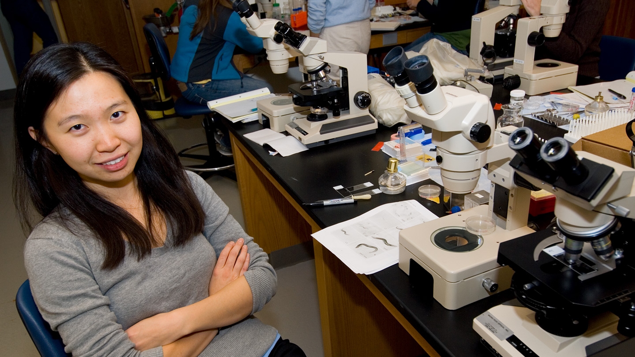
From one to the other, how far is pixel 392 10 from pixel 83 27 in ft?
11.4

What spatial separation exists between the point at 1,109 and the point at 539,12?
5.77m

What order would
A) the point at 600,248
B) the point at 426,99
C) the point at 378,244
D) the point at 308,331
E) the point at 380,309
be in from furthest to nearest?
1. the point at 308,331
2. the point at 380,309
3. the point at 378,244
4. the point at 426,99
5. the point at 600,248

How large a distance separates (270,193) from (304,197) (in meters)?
0.94

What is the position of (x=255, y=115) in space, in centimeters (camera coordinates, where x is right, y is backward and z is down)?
(-28, -212, -29)

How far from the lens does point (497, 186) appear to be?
1016mm

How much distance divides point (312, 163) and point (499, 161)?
749 mm

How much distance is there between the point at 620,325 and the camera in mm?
721

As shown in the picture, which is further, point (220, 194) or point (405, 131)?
point (220, 194)

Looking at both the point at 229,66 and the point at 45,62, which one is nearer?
the point at 45,62

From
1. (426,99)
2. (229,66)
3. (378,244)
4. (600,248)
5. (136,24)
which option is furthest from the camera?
(136,24)

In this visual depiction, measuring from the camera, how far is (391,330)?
1646mm

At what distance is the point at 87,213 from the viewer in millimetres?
1039

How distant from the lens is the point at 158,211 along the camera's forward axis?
3.84ft

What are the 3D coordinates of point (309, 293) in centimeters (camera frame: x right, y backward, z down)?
(-4, -222, 55)

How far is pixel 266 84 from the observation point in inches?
125

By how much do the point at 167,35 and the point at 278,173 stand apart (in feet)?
11.1

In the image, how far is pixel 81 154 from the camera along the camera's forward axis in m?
0.98

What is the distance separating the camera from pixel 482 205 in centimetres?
111

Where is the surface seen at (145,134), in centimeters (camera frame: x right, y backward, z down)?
(-44, -119, -11)

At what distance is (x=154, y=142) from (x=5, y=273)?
1.95 m

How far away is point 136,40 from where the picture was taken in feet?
17.2

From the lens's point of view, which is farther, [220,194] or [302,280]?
[220,194]
